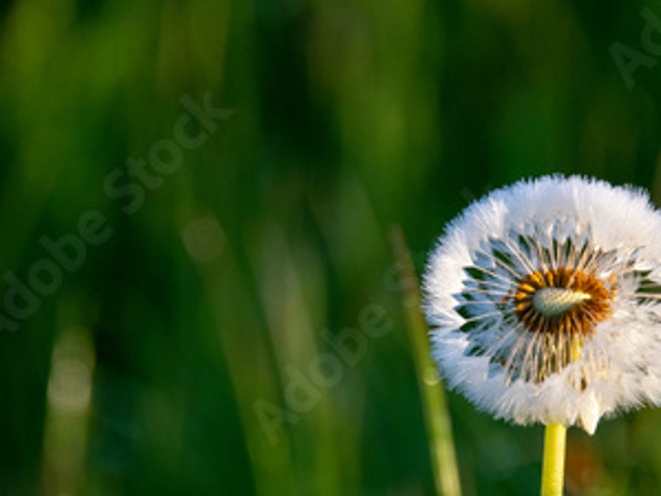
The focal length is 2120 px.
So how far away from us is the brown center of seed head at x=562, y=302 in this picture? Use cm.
34.6cm.

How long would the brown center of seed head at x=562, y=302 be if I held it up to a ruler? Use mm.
16mm.

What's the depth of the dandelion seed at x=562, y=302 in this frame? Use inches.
13.6in.

